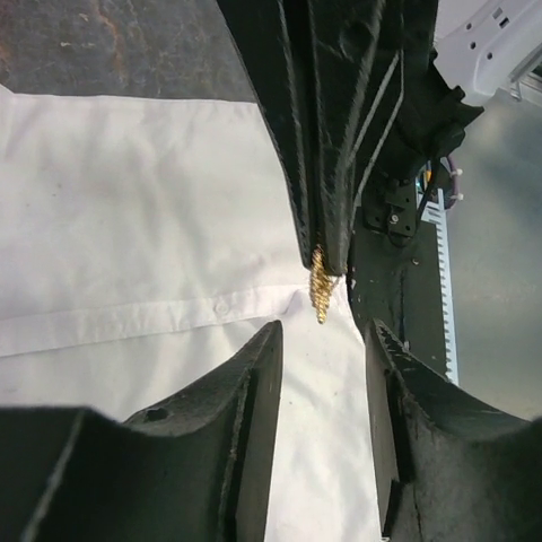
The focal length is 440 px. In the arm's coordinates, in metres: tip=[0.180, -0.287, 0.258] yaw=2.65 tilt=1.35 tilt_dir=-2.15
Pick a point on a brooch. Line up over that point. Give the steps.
Brooch: at (321, 285)
Where the gripper would land: (216, 421)
Offset right in the picture ~ 0.000 m
Offset up in the picture ~ 0.016 m
Picture right, in the arm's axes = (cos(yaw), sin(yaw)) = (cos(2.65), sin(2.65)) = (-0.882, 0.472)
Picture up, in the arm's axes = (-sin(yaw), cos(yaw)) = (-0.472, -0.882)
Move = offset right * picture right + offset up * picture up = 0.000 * (-0.882, 0.472) + 0.016 * (-0.472, -0.882) = (-0.008, -0.014) m
Goal = tip + move = (0.180, -0.287) + (-0.008, -0.014) = (0.172, -0.301) m
Length of the move = sqrt((-0.008)**2 + (-0.014)**2) = 0.016 m
Lined up to begin with (within 0.02 m)? 0.016 < 0.02, so yes
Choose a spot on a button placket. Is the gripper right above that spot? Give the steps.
Button placket: at (117, 322)
Where the gripper would land: (216, 421)
Offset right in the picture ~ -0.086 m
Offset up in the picture ~ 0.072 m
Picture right, in the arm's axes = (cos(yaw), sin(yaw)) = (cos(2.65), sin(2.65)) = (-0.882, 0.472)
Picture up, in the arm's axes = (-sin(yaw), cos(yaw)) = (-0.472, -0.882)
Move = offset right * picture right + offset up * picture up = -0.086 * (-0.882, 0.472) + 0.072 * (-0.472, -0.882) = (0.042, -0.104) m
Goal = tip + move = (0.180, -0.287) + (0.042, -0.104) = (0.222, -0.391) m
Length of the move = sqrt(0.042**2 + (-0.104)**2) = 0.112 m
Lined up (within 0.02 m)? 0.112 >= 0.02, so no
